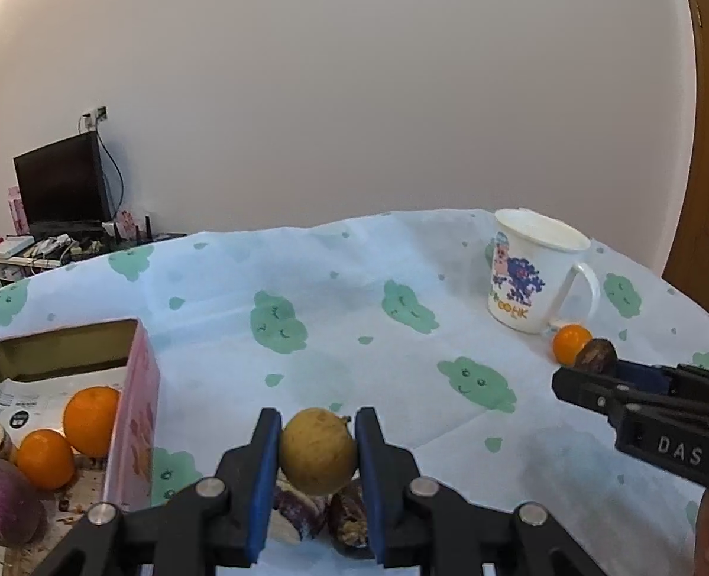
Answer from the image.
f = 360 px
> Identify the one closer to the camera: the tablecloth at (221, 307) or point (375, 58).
tablecloth at (221, 307)
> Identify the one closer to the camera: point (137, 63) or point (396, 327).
point (396, 327)
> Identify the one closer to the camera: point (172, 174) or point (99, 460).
point (99, 460)
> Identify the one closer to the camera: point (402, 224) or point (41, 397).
point (41, 397)
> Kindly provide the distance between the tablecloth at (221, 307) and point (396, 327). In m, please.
0.152
